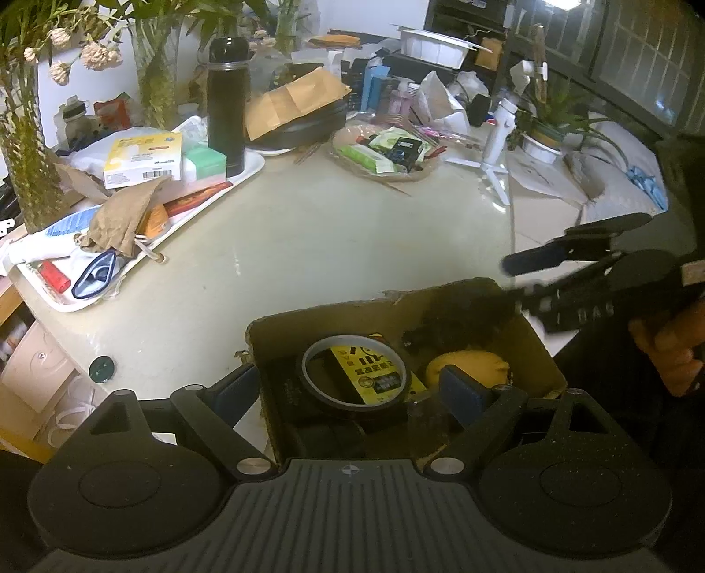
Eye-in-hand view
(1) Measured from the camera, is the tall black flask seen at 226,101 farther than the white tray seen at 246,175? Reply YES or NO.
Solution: NO
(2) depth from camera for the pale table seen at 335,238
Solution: 437 millimetres
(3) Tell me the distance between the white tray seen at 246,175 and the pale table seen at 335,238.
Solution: 201 millimetres
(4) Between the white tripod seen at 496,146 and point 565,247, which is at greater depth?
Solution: the white tripod seen at 496,146
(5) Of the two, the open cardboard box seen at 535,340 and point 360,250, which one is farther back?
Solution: point 360,250
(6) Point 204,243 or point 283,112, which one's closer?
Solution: point 204,243
